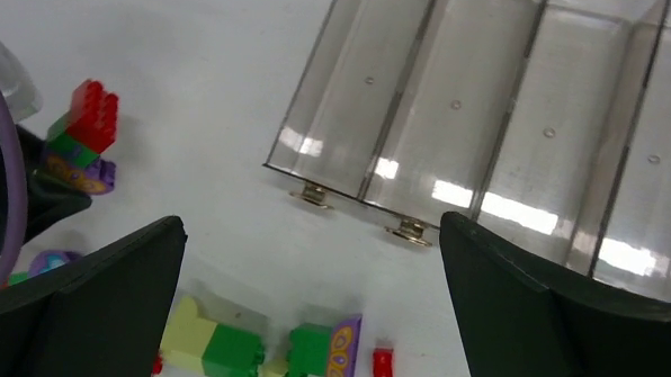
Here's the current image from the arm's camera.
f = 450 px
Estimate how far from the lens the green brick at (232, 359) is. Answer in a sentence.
The estimated depth of the green brick at (232, 359) from the camera is 35 cm.
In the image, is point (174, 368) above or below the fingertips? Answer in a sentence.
In the image, point (174, 368) is below the fingertips.
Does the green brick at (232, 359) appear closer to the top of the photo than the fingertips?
No.
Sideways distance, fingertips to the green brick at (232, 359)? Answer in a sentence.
The horizontal offset in the image from the tool tip to the green brick at (232, 359) is 7 cm left.
